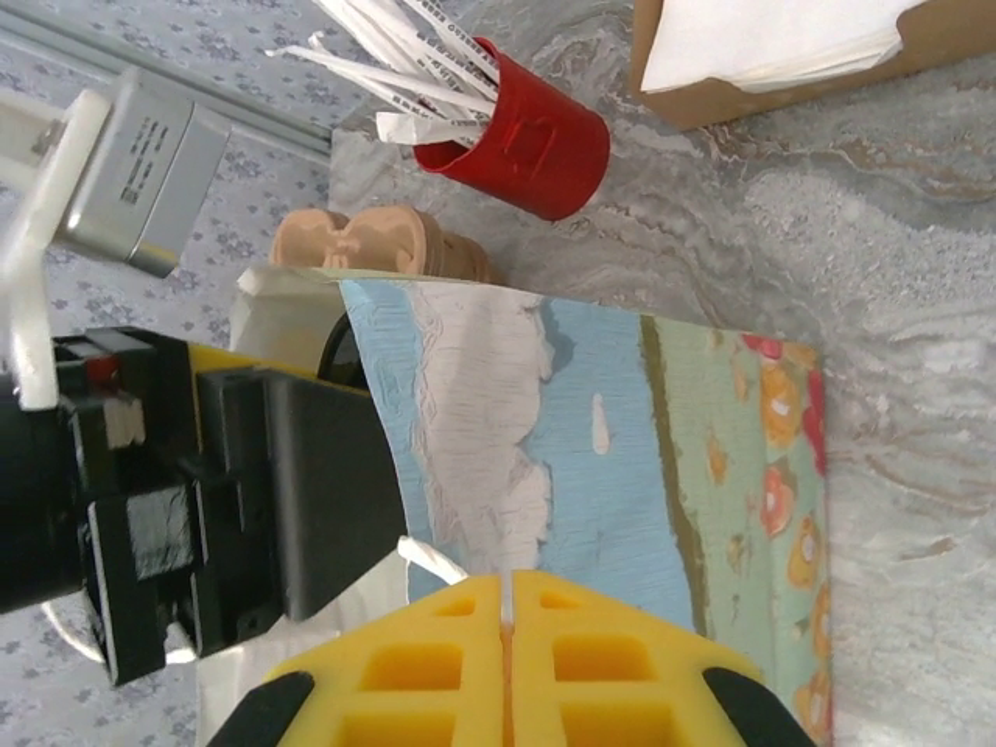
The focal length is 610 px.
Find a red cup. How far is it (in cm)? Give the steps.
Position in the image: (537, 159)
Edge pixels: (490, 194), (553, 88)
Apparent span = sqrt((553 - 490)^2 + (194 - 88)^2) = 123 px
Real span: about 8.3 cm
Distance from the camera = focal length * real span / apparent span = 610 * 8.3 / 123 = 41.2 cm
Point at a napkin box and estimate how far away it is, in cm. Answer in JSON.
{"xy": [945, 31], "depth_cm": 27.7}
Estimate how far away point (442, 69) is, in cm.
42.3
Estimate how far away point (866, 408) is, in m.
0.310
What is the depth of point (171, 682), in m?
0.676
